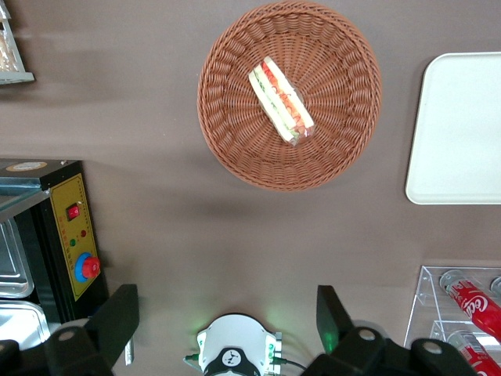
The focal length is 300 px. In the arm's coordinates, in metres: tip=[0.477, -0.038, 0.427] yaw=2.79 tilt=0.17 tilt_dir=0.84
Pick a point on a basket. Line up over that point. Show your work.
Basket: at (344, 102)
Where the gripper would land: (258, 148)
Offset right in the image ≈ 0.149 m
Offset up in the image ≈ 0.080 m
Image right, in the arm's axes = (cos(yaw), sin(yaw)) = (cos(2.79), sin(2.79)) = (-0.939, 0.344)
Image up, in the arm's axes = (-sin(yaw), cos(yaw)) = (-0.344, -0.939)
Move = offset right × image right + offset up × image up = 0.149 × (-0.939, 0.344) + 0.080 × (-0.344, -0.939) = (-0.167, -0.024) m
Goal = tip + move = (0.477, -0.038) + (-0.167, -0.024) = (0.310, -0.062) m
Distance to move = √((-0.167)² + (-0.024)²) = 0.169 m
Lined up already (within 0.02 m)? 0.169 ≥ 0.02, so no
